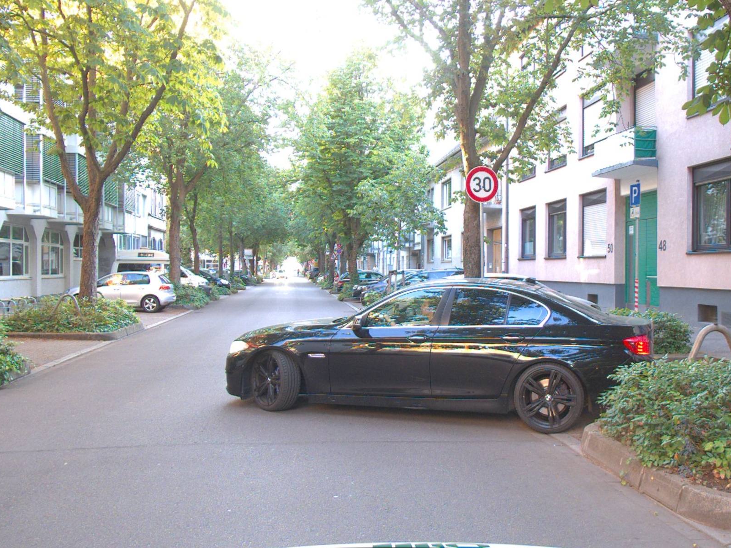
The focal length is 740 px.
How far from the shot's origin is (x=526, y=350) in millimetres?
7182

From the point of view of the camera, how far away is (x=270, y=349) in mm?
8184

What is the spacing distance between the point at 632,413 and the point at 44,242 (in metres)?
30.8

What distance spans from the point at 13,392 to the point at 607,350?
7.54 m

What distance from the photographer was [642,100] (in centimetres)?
2050

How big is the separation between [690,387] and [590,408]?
2143mm

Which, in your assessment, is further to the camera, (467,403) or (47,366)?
(47,366)

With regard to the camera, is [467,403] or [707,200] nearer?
[467,403]

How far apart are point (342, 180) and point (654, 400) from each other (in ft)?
103

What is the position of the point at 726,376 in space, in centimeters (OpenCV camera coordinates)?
(263, 71, 529)

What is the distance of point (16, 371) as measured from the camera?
34.9 feet

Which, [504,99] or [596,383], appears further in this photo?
[504,99]

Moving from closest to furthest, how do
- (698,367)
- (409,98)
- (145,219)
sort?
(698,367) < (409,98) < (145,219)

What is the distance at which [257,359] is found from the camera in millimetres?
8468

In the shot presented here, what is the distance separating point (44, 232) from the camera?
32326mm

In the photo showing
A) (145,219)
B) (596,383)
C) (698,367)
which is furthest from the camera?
(145,219)

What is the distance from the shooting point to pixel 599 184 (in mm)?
21987

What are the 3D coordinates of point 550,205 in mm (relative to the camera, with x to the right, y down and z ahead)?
(6735, -2386, 26553)

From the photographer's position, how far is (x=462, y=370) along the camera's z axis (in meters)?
7.45

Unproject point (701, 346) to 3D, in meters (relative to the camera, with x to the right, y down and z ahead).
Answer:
(2.90, 0.60, 6.28)

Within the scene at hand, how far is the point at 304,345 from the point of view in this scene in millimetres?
7926

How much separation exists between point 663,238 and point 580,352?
12.2 m

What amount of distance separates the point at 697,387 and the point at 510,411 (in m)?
2.11
